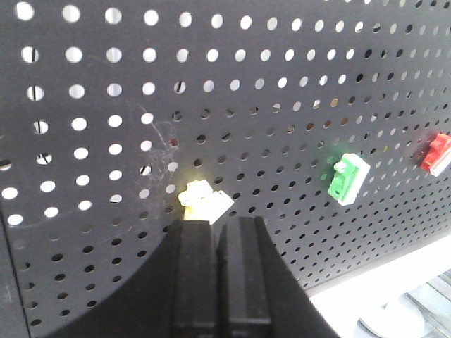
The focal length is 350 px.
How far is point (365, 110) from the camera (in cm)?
24.8
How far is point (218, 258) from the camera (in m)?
0.092
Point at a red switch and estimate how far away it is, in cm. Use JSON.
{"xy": [437, 158], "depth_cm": 31.0}
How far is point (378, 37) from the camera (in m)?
0.214
